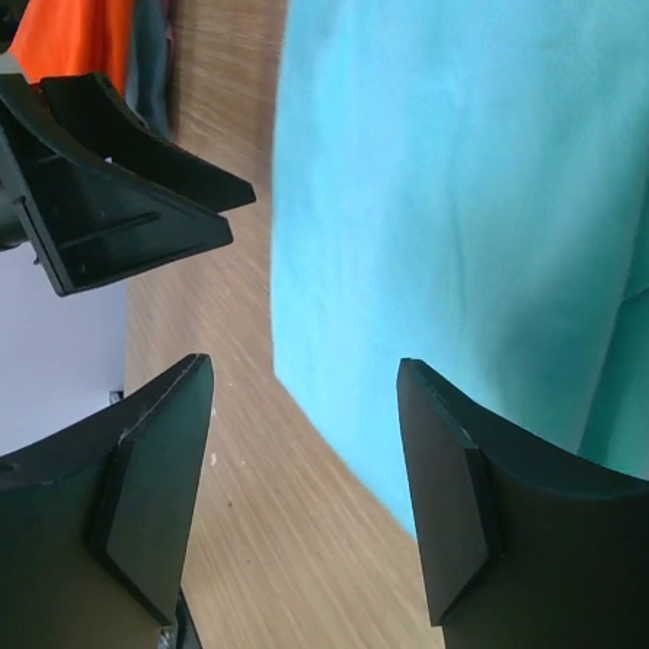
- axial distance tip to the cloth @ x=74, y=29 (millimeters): 373
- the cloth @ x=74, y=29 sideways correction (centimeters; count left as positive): 19
